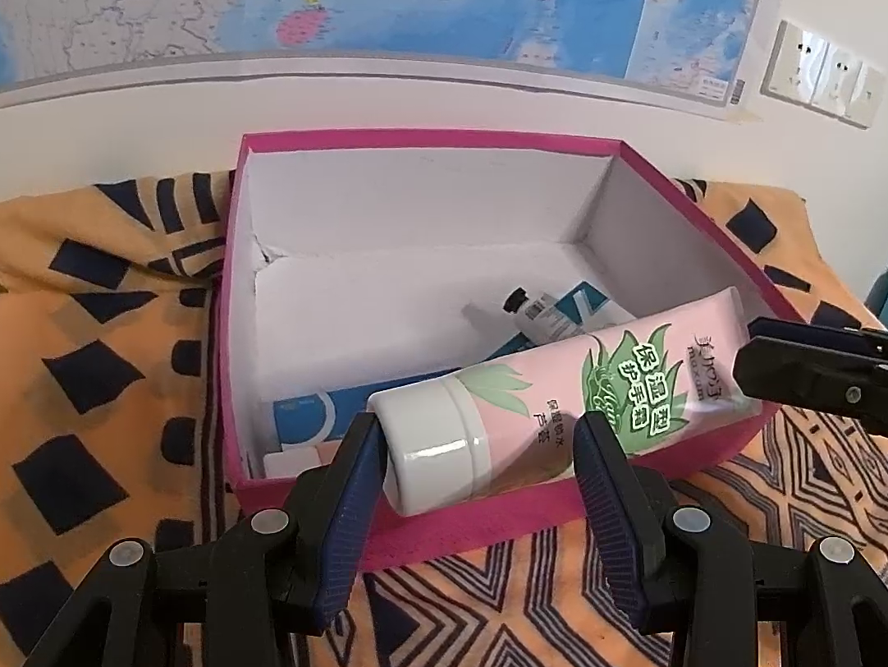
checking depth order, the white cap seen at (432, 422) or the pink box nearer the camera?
Looking at the white cap seen at (432, 422) and the pink box, the camera sits closer to the white cap.
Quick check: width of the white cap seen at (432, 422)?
Edge to edge, the white cap seen at (432, 422) spans 23 mm.
